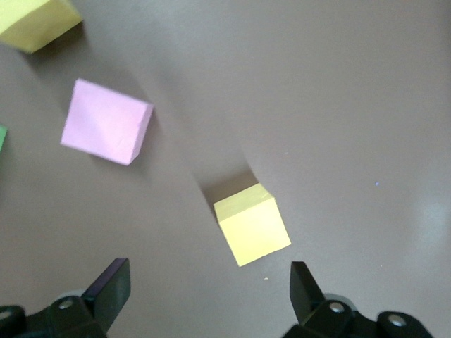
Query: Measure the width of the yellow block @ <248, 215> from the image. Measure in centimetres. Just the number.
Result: 6.2
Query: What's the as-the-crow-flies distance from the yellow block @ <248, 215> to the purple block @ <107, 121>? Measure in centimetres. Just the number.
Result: 16.4
